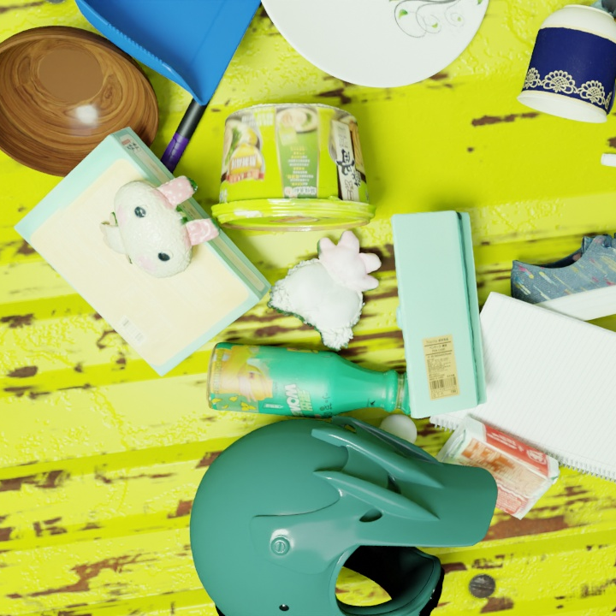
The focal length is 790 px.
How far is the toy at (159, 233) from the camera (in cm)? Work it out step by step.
Endpoints: (186, 176), (115, 252)
Physical size ≈ 8.9 cm
Apparent size = √((186 − 115)² + (252 − 176)²) = 104 px
Distance = focal length × physical size / apparent size = 790 × 8.9 / 104 = 67.6 cm
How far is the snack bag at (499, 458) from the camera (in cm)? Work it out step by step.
Endpoints: (452, 432), (542, 495)
Physical size ≈ 11.4 cm
Apparent size = √((542 − 452)² + (495 − 432)²) = 110 px
Distance = focal length × physical size / apparent size = 790 × 11.4 / 110 = 81.9 cm
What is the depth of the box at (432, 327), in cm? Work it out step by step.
Endpoints: (428, 212), (447, 413)
Physical size ≈ 18.9 cm
Apparent size = √((447 − 428)² + (413 − 212)²) = 202 px
Distance = focal length × physical size / apparent size = 790 × 18.9 / 202 = 73.9 cm
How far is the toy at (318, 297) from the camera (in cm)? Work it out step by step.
Endpoints: (351, 230), (291, 314)
Physical size ≈ 10.2 cm
Apparent size = √((351 − 291)² + (314 − 230)²) = 103 px
Distance = focal length × physical size / apparent size = 790 × 10.2 / 103 = 78.2 cm
